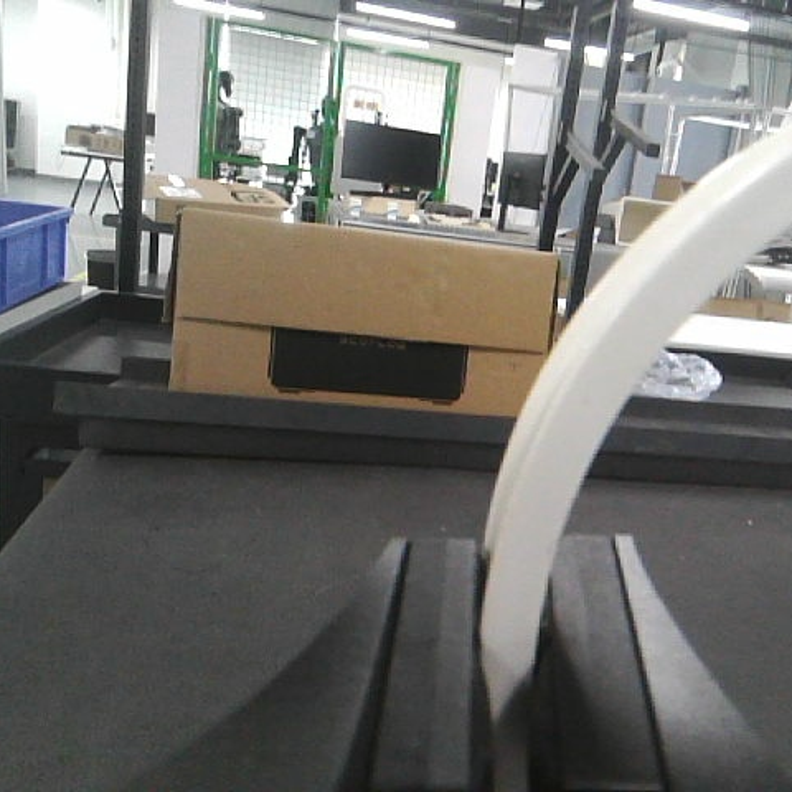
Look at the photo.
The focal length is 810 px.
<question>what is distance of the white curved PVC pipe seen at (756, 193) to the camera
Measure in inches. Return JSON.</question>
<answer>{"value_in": 3.3}</answer>
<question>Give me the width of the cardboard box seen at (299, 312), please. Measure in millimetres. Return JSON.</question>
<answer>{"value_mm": 210}</answer>
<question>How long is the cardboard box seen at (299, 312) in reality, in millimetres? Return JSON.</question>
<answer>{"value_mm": 447}</answer>
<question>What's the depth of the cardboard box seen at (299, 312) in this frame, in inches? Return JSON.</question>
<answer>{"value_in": 37.9}</answer>
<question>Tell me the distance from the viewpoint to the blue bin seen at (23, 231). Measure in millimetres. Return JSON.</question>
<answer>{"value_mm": 1493}</answer>
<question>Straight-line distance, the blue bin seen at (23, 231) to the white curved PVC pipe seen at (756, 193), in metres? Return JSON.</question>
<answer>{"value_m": 1.677}</answer>
